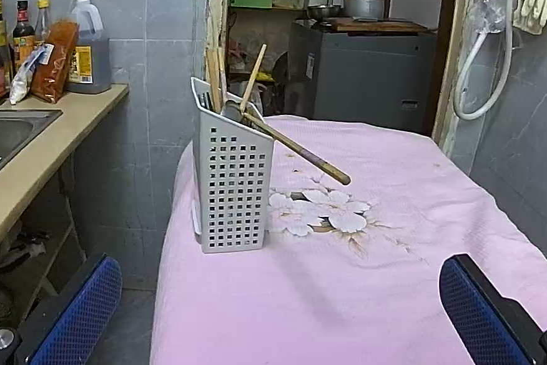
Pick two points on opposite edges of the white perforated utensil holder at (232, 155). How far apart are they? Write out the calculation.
True span ≈ 7.4 cm
Edge pixels: (195, 165), (271, 162)
Apparent span = √((271 - 195)² + (165 - 162)²) = 76 px
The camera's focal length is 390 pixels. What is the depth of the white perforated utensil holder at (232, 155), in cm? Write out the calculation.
Depth = focal length · true span / apparent span = 390 · 7.4 / 76 = 38.0 cm
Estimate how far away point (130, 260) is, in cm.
118.6
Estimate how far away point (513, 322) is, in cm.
7.0
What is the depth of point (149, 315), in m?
1.16
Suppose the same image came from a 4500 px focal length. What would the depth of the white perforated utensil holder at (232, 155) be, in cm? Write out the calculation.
Depth = focal length · true span / apparent span = 4500 · 7.4 / 76 = 438.2 cm
